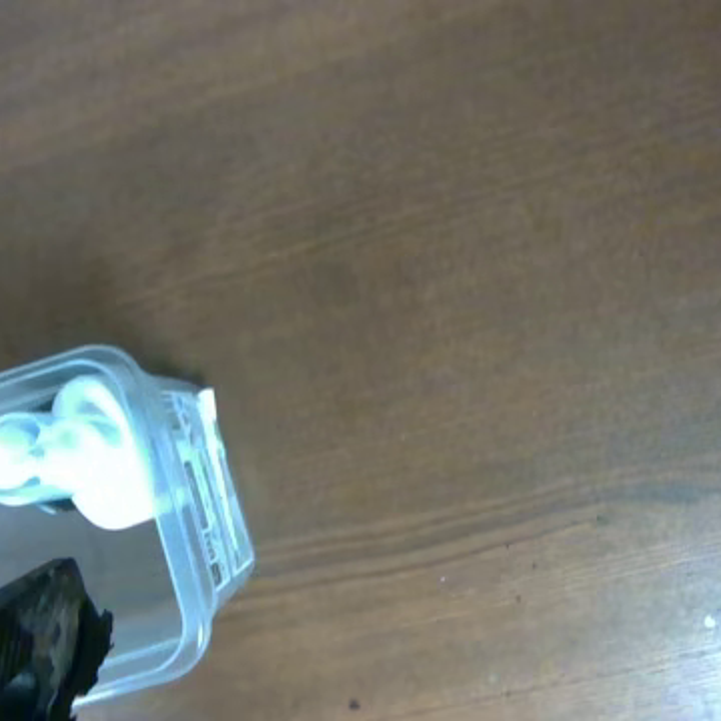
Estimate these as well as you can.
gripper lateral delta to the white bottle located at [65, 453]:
Left: 0.128 meters.
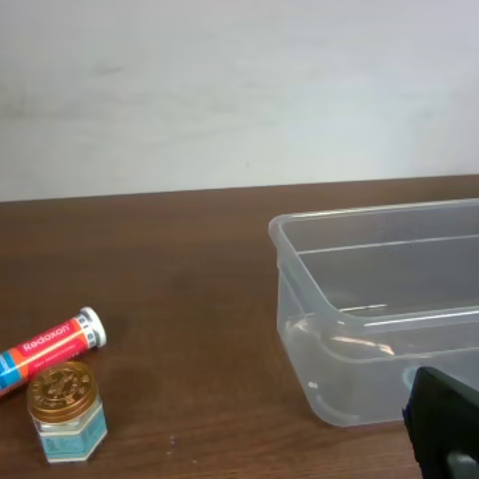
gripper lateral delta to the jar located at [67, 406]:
Left: 0.076 meters.
